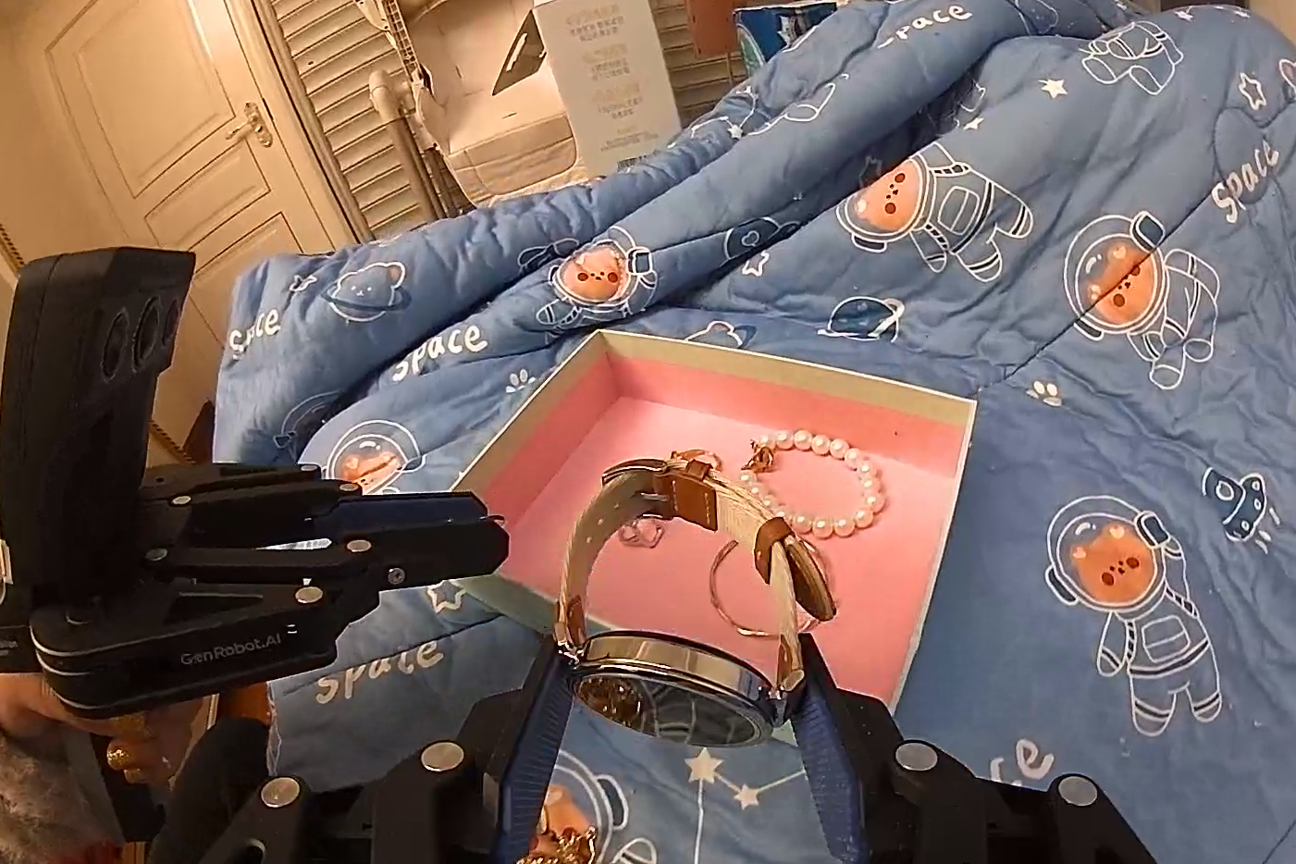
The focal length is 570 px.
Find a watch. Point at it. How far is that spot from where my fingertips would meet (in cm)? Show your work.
Where the fingertips would meet: at (680, 656), depth ~ 12.9 cm
Watch: at (679, 689), depth ~ 9.5 cm
Ahead = object depth - fingertip depth = 9.5 - 12.9 = -3.4 cm
Right of the fingertips ~ 0.0 cm
Down from the fingertips ~ -0.4 cm
Distance = sqrt(ahead**2 + right**2 + down**2) = sqrt((-3.4)**2 + 0.0**2 + (-0.4)**2) = 3.4 cm
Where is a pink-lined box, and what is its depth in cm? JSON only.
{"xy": [623, 397], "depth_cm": 33.2}
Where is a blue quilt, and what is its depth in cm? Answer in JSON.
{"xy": [1117, 226], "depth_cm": 21.1}
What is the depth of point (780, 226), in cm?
33.5
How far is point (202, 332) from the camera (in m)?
1.638
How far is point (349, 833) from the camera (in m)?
0.062
